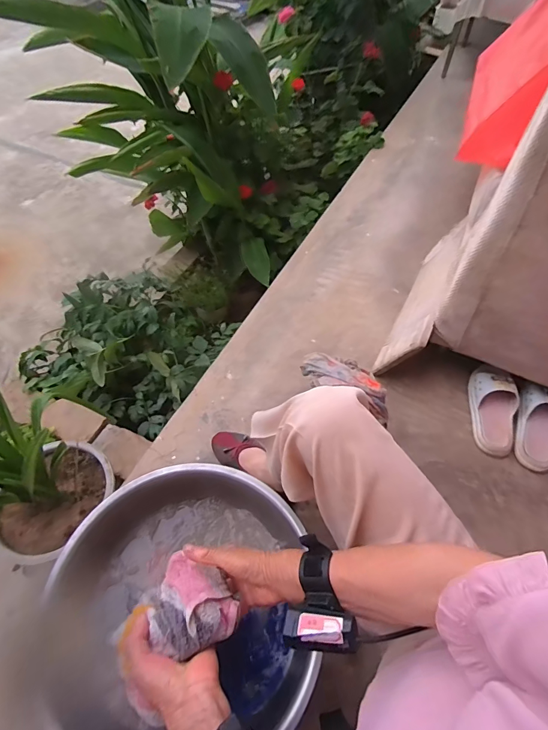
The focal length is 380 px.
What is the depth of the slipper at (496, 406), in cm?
90.2
